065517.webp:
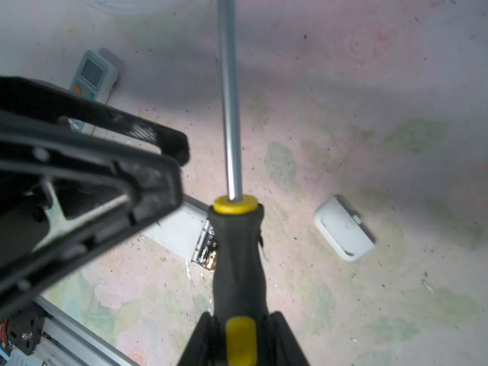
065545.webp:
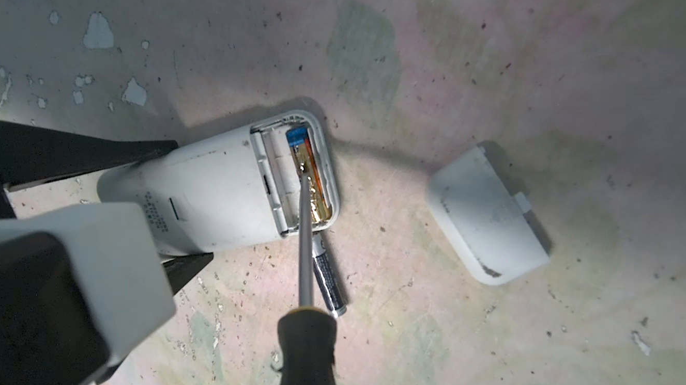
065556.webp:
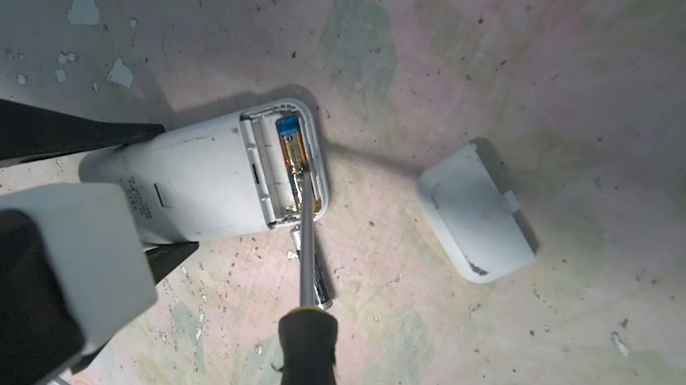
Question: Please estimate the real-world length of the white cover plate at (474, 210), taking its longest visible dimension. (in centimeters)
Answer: About 5.3 centimetres.

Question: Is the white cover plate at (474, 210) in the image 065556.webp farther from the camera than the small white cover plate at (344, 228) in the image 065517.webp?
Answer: No.

